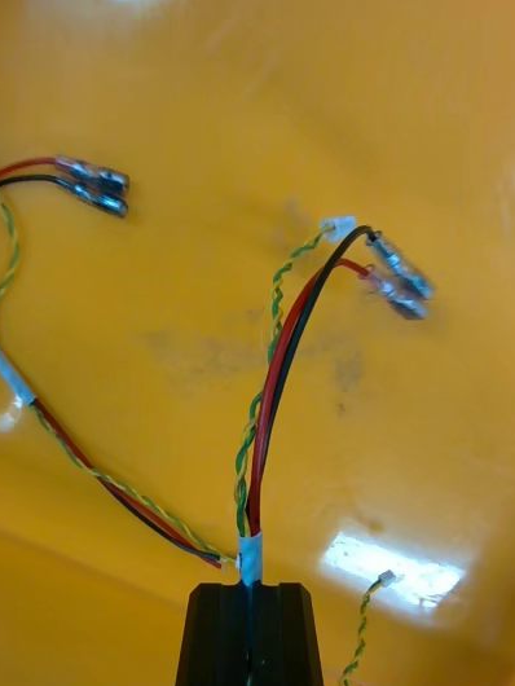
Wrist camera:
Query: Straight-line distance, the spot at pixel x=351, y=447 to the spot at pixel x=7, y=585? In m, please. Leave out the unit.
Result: 0.143
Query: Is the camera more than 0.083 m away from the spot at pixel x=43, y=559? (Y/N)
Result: Y.
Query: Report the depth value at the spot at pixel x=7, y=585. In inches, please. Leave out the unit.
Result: 7.6
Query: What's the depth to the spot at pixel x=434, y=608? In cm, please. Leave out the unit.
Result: 20.7
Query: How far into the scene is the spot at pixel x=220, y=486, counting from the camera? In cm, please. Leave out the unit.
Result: 19.2
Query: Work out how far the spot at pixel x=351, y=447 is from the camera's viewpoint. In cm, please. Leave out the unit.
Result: 18.4
